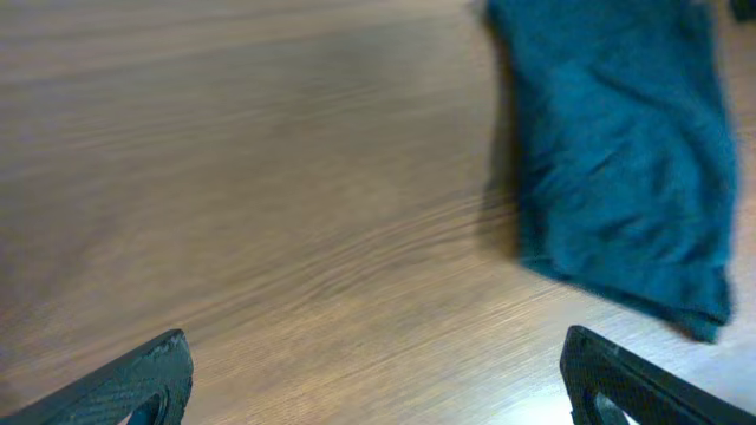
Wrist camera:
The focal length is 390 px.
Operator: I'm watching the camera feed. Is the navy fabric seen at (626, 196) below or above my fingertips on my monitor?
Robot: Above
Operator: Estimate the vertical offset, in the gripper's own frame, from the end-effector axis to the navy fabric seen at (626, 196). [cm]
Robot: 8.6 down
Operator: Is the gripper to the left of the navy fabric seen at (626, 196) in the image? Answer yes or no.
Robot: Yes
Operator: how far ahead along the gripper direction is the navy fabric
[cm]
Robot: 29.2
